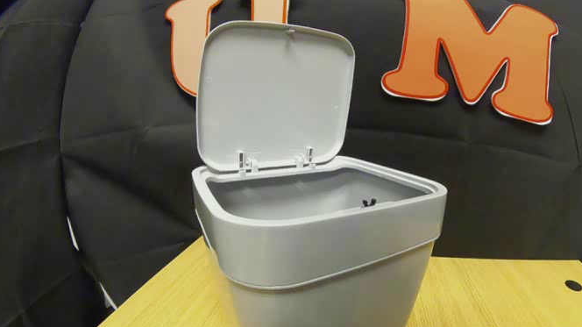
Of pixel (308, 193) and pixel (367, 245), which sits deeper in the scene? pixel (308, 193)
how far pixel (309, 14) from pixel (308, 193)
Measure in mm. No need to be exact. 384
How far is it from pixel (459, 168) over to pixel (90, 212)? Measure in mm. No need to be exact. 921
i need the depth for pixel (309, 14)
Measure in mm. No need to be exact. 468
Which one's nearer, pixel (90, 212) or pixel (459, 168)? pixel (459, 168)
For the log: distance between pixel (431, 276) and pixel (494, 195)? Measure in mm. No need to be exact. 252
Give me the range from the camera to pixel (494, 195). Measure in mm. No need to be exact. 489
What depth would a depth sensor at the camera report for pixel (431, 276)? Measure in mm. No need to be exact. 502
